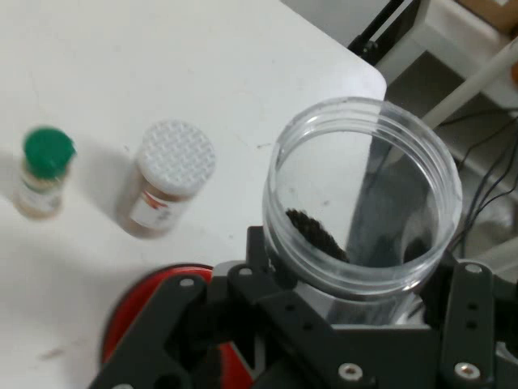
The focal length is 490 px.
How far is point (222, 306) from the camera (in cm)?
14.1
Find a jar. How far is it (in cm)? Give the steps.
Pixel: (175, 164)
Endpoints: (134, 168), (195, 193)
Apparent size = sqrt((195 - 134)^2 + (193 - 168)^2) = 66 px
True size ≈ 5.6 cm
Distance = focal length * true size / apparent size = 490 * 5.6 / 66 = 41.6 cm
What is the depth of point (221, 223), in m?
0.53
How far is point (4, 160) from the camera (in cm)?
45.5
